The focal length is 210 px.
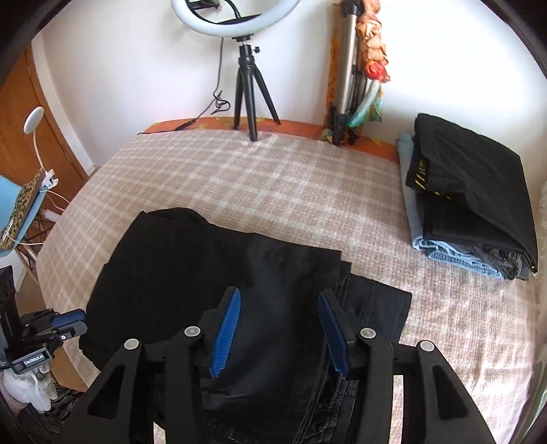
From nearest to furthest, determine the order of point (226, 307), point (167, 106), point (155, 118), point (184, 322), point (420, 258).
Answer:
point (226, 307) < point (184, 322) < point (420, 258) < point (167, 106) < point (155, 118)

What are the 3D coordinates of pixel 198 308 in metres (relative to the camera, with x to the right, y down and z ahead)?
(-0.080, 0.074, 0.198)

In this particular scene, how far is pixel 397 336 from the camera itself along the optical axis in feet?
0.511

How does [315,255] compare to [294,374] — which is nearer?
[294,374]

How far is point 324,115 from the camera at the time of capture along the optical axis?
1.316ft

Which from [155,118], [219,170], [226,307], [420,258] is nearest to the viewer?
[226,307]

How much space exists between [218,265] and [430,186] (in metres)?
0.241

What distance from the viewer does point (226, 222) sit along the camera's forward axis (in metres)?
0.276

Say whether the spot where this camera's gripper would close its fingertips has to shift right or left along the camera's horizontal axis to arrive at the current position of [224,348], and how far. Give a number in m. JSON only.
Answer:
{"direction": "left", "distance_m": 0.023}

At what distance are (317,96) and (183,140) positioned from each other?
325 millimetres

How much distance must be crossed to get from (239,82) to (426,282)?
1.537 feet

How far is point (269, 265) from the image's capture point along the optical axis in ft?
0.696

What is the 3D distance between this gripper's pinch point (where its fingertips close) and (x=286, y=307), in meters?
0.072

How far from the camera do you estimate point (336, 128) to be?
1.076 ft

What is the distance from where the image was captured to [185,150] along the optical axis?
40.0 cm

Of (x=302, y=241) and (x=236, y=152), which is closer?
(x=302, y=241)

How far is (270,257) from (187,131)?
448 mm

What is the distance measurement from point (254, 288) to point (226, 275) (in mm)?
34

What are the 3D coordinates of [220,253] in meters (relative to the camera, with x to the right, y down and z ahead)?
(-0.061, 0.019, 0.223)

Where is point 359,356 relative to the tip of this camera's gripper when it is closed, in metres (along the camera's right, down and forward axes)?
(0.031, 0.009, -0.063)

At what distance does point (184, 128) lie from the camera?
48.7 cm

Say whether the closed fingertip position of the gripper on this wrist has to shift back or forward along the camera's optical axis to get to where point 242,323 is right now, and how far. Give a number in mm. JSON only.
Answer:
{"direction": "forward", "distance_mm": 57}

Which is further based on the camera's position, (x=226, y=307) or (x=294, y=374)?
(x=294, y=374)

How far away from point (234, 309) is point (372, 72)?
36.7 cm

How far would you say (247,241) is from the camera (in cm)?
22.5

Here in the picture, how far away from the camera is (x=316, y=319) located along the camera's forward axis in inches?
7.23

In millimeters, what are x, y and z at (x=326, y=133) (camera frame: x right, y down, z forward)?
(94, -192, 351)
